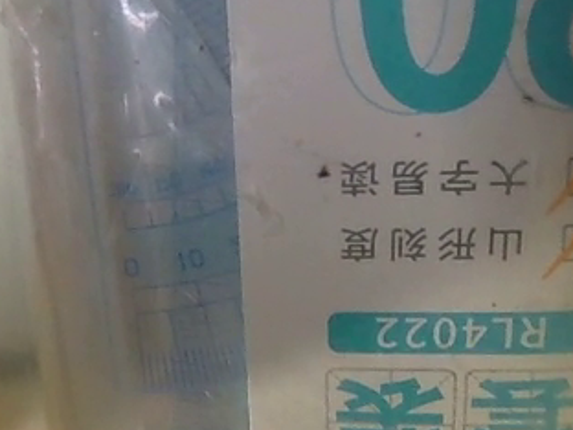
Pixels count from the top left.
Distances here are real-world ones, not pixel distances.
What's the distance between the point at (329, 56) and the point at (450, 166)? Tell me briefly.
About 17 mm.
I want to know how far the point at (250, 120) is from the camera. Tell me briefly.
The camera is 74 mm from the point at (250, 120).
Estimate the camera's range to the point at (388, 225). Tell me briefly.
About 76 mm from the camera.
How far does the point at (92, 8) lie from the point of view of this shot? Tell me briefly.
Maybe 76 mm.
